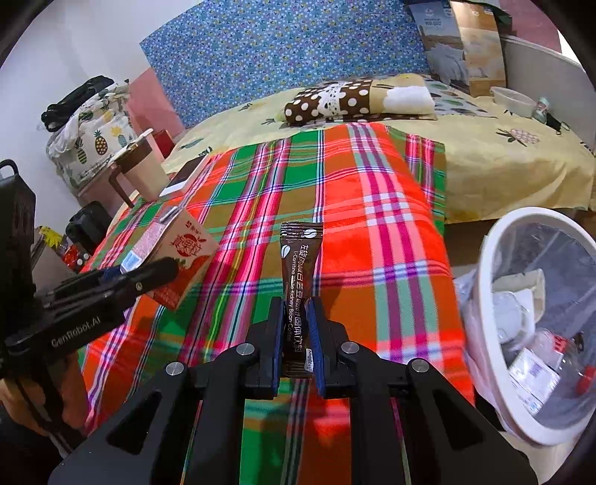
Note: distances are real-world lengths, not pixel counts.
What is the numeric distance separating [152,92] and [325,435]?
5.949ft

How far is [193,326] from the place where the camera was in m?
0.185

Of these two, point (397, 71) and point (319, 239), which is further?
point (397, 71)

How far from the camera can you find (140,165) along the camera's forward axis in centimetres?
36.8

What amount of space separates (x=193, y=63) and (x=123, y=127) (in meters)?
0.595

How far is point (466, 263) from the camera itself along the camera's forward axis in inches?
18.43

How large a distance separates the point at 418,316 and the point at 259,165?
0.302 m

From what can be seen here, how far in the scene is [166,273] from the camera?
15.5 cm

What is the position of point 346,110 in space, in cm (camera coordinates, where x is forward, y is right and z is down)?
(58.6, 16.4, -41.0)

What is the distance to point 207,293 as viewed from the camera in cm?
20.6

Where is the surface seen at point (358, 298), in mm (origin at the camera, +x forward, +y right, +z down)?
(158, 48, 36)

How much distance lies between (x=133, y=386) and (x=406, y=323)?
24.4cm

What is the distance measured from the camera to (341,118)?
2.031 feet

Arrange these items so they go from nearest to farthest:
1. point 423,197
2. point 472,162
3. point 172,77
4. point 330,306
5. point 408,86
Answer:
point 330,306 < point 423,197 < point 472,162 < point 408,86 < point 172,77

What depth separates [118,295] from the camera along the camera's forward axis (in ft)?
0.327

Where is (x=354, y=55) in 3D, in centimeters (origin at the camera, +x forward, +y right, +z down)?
(91.2, 35.1, -107.5)

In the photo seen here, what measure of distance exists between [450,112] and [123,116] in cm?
149.7

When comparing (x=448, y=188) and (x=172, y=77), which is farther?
(x=172, y=77)

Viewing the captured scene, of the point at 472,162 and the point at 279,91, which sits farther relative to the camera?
the point at 279,91

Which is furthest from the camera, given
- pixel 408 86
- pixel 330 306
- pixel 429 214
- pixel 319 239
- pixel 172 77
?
pixel 172 77

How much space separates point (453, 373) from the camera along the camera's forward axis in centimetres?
9.8

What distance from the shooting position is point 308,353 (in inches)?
4.14

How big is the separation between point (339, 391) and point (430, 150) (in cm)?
47.6
